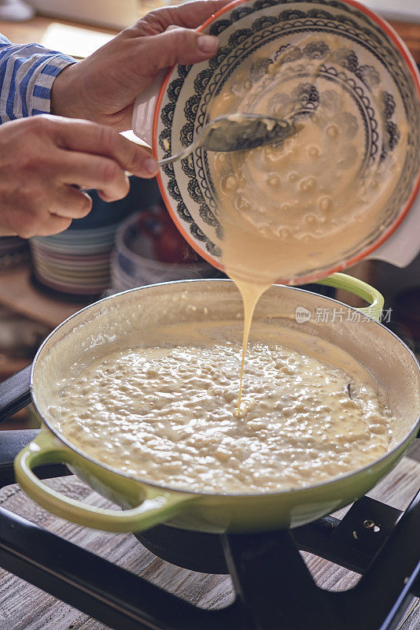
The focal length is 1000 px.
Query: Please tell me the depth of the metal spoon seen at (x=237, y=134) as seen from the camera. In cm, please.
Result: 76.1 cm.
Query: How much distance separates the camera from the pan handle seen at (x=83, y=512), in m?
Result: 0.631 m.
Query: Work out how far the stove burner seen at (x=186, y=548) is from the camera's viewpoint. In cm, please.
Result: 75.5 cm.
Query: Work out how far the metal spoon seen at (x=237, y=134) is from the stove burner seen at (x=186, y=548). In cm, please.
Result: 31.5 cm.
